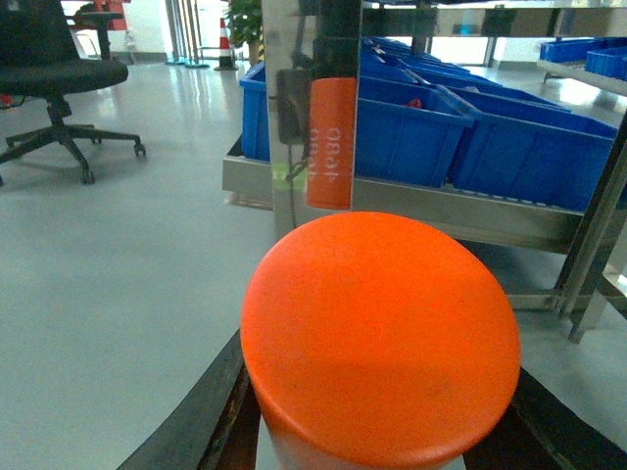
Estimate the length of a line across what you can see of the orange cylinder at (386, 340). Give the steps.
True size ≈ 4.7 cm
Opposite edges: (241, 340), (519, 340)
Apparent size = 519 - 241 = 278 px
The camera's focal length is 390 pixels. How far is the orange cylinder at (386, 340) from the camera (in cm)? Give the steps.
Depth = focal length × true size / apparent size = 390 × 4.7 / 278 = 6.6 cm
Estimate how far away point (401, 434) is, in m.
0.058
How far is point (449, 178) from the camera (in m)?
0.912
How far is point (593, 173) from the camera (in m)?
0.862
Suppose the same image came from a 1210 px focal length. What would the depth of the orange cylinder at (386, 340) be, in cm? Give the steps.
Depth = focal length × true size / apparent size = 1210 × 4.7 / 278 = 20.5 cm
